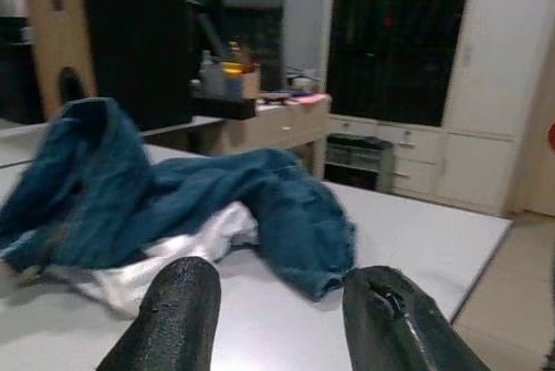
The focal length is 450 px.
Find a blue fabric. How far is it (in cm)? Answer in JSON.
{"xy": [90, 203], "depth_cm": 35.3}
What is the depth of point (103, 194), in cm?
35.9
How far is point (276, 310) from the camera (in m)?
0.36
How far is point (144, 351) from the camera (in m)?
0.07
